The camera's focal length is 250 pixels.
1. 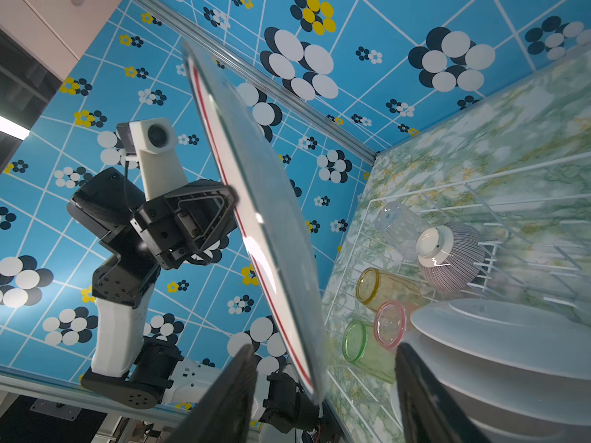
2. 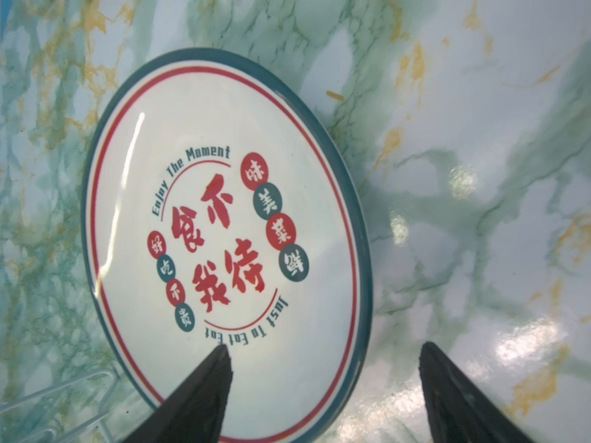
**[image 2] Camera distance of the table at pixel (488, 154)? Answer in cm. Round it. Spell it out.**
Nine centimetres.

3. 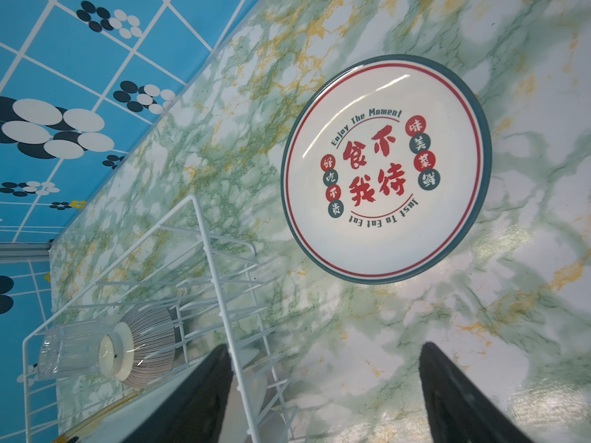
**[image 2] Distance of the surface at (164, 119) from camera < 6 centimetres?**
No.

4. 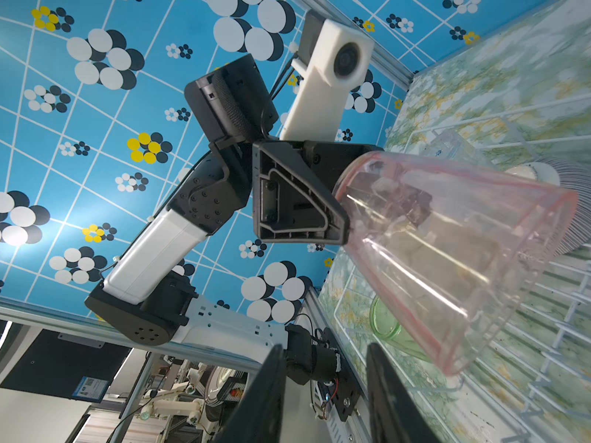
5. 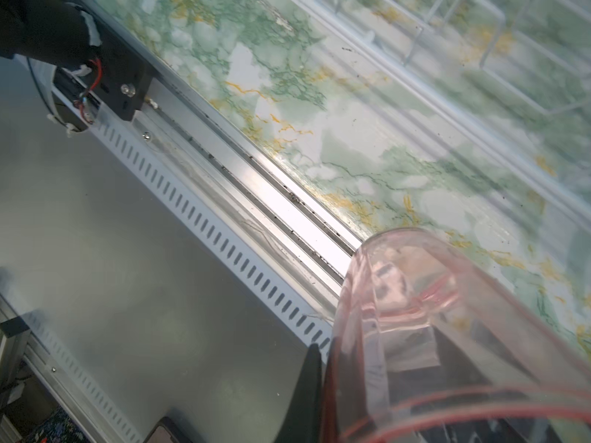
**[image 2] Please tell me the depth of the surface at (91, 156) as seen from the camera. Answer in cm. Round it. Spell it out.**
Seventeen centimetres.

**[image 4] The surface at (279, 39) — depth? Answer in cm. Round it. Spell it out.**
Seventy centimetres.

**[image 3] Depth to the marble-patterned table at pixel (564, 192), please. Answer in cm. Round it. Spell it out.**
Sixteen centimetres.

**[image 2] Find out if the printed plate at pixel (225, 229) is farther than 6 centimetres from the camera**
Yes.

